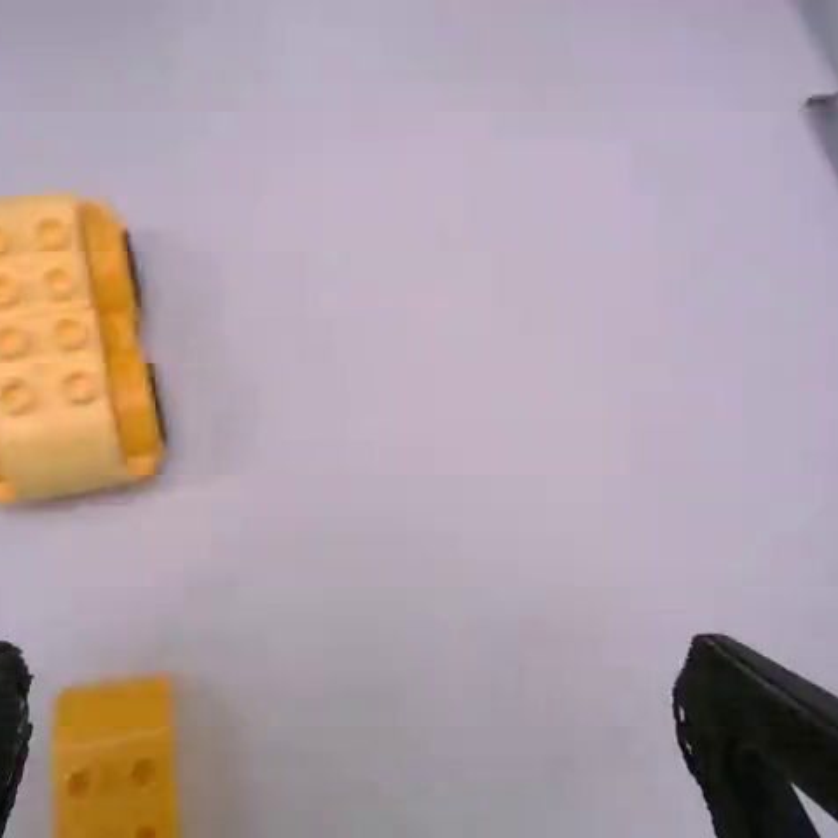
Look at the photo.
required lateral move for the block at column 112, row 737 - left
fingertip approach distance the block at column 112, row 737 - 5.8 centimetres
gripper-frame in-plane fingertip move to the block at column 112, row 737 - left 6.6 centimetres / down 8.2 centimetres
